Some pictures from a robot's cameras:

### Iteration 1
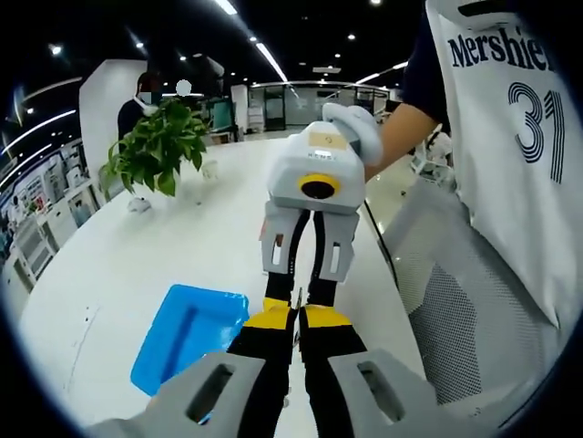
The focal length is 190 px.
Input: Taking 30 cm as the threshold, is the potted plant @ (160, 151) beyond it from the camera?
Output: yes
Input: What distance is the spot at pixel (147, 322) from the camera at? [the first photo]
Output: Depth: 21.4 cm.

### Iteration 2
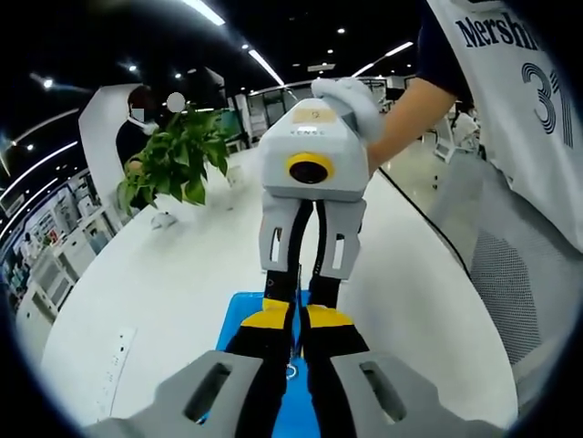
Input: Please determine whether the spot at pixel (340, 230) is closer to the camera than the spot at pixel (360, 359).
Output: no

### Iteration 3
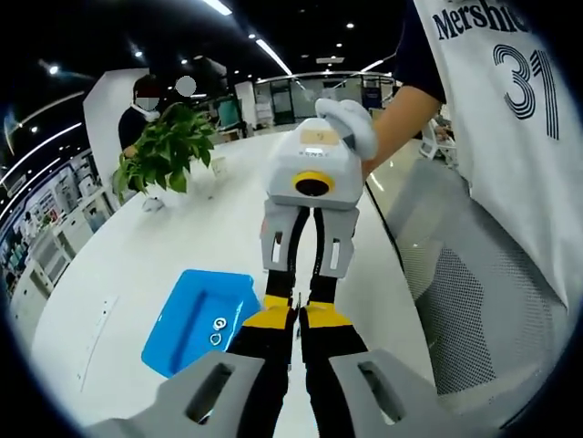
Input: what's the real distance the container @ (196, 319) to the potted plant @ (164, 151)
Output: Roughly 42.8 cm in a straight line.
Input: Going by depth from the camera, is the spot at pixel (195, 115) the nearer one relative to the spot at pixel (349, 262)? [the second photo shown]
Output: no
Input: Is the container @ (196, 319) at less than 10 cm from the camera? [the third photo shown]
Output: no
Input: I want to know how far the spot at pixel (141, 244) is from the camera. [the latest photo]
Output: 43.0 cm, roughly.
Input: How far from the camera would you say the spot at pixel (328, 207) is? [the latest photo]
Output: 16.9 cm or so.
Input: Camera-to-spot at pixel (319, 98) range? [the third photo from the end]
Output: I'd estimate 534.8 cm.
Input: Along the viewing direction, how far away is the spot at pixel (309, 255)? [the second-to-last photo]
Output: Somewhere near 33.7 cm.
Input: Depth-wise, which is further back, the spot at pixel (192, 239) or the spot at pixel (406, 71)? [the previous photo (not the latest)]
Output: Probably the spot at pixel (406, 71).
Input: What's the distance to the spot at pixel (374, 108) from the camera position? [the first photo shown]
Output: Looks like 524.1 cm.
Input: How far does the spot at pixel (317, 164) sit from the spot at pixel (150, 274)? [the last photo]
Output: That's roughly 42.9 cm.
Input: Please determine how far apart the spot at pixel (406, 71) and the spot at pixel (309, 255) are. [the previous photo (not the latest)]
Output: Around 690.3 cm, point to point.
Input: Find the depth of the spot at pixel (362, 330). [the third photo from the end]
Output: Depth: 22.2 cm.
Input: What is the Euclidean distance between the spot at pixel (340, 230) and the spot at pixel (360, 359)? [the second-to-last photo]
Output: They're about 10.3 cm apart.
